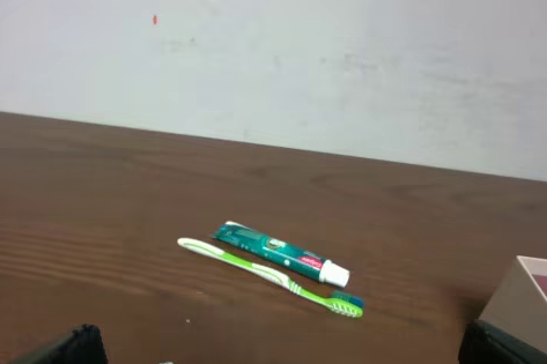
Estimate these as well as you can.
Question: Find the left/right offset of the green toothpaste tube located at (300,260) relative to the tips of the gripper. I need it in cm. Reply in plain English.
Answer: Lining my fingers up with the green toothpaste tube located at (300,260) takes a sideways move of 2.5 centimetres to the right.

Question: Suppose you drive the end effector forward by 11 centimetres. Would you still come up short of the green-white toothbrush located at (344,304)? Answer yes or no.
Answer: yes

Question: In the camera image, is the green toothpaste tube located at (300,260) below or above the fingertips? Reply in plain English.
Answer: In the camera image, the green toothpaste tube located at (300,260) is above the fingertips.

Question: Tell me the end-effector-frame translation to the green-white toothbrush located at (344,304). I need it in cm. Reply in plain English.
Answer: In the end effector's frame, the offset from the fingertips to the green-white toothbrush located at (344,304) is 6.1 centimetres to the right, 14.4 centimetres down and 18.4 centimetres forward.

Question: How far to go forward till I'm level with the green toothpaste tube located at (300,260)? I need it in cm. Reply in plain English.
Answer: The fingertips would draw even with the green toothpaste tube located at (300,260) after a forward move of 22.4 centimetres.

